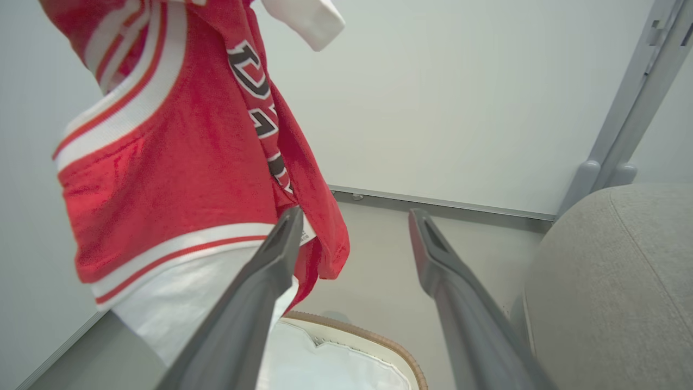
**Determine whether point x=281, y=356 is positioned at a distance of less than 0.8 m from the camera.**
yes

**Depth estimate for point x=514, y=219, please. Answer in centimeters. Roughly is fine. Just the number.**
72

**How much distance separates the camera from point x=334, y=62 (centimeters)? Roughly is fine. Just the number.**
59

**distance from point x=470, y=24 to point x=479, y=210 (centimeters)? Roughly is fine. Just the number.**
42

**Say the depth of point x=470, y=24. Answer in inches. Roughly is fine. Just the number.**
19

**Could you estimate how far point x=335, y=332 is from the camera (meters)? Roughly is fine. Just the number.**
0.40

